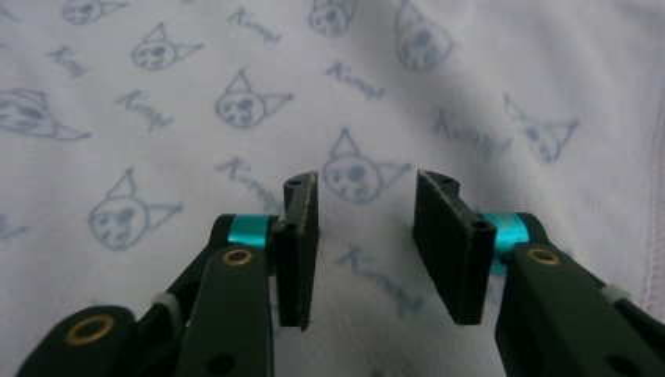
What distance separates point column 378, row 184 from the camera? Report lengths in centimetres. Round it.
12 centimetres.
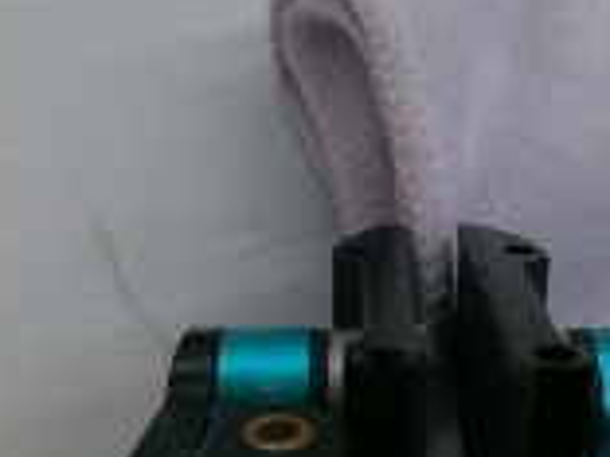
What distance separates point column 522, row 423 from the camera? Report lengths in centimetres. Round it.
7 centimetres.
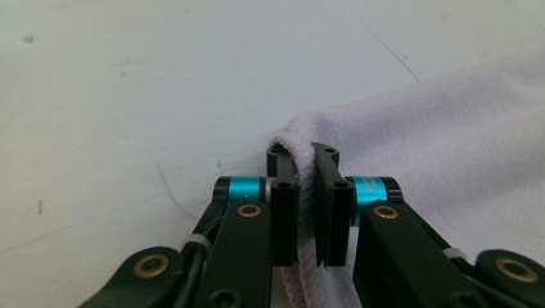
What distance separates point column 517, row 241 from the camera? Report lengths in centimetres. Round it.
9 centimetres.
